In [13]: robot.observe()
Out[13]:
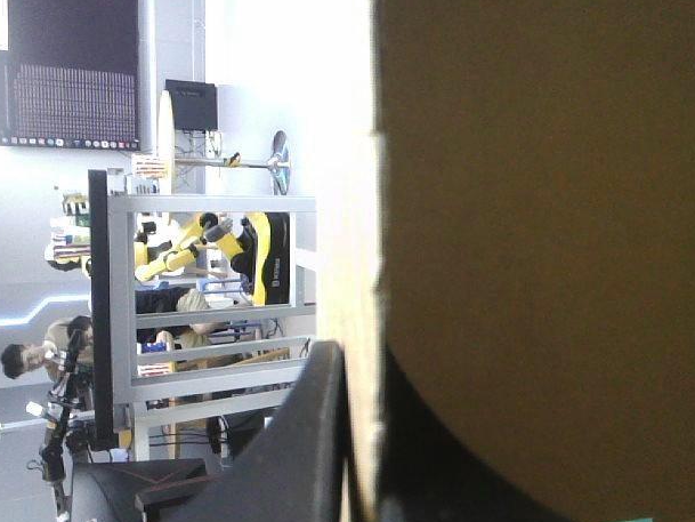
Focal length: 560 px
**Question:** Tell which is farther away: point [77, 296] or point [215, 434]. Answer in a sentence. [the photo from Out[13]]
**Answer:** When point [77, 296] and point [215, 434] are compared by camera distance, the farther is point [77, 296].

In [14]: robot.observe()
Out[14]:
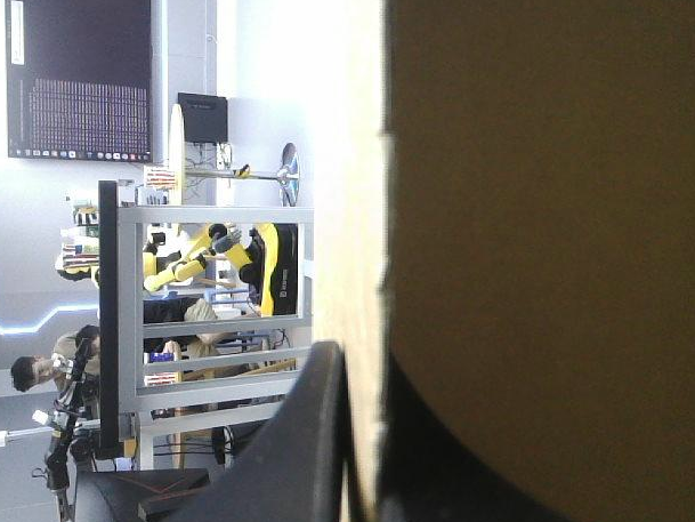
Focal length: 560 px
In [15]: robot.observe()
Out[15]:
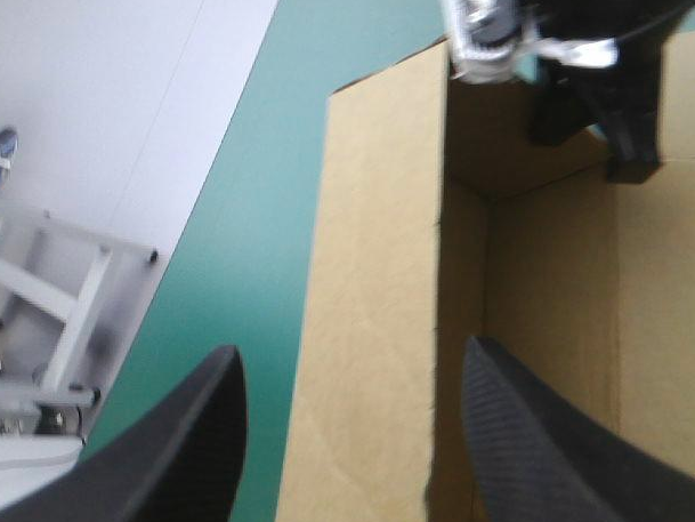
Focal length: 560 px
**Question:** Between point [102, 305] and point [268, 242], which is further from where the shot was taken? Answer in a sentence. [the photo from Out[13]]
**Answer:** Measured from the camera, the farther of point [268, 242] and point [102, 305] is point [268, 242].

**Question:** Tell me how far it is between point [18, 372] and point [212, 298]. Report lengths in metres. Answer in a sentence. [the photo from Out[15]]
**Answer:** The straight-line distance between point [18, 372] and point [212, 298] is 1.86 m.

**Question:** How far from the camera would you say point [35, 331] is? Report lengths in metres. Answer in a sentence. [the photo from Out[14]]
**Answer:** From the lens, point [35, 331] is about 4.54 m away.

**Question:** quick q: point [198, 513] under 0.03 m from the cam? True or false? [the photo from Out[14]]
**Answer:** false

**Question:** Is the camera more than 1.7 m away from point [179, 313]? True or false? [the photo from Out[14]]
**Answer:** true

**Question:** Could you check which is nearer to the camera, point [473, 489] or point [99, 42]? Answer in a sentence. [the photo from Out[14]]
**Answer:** Of point [473, 489] and point [99, 42], the one in front from the camera's view is point [473, 489].

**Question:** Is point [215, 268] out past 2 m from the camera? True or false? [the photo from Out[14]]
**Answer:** true

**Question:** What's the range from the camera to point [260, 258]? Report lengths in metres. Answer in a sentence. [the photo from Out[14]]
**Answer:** Looking through the camera, point [260, 258] is about 3.30 m away.

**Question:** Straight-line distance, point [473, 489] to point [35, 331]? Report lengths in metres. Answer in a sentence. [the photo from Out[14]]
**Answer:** The vector from point [473, 489] to point [35, 331] has a length of 5.14 m.

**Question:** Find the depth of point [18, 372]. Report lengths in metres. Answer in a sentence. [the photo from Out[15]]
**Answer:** Along the camera's viewing axis, point [18, 372] is 2.11 m out.

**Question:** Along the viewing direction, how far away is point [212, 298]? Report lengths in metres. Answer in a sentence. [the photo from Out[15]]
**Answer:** The distance from the camera to point [212, 298] comes out to 0.63 m.

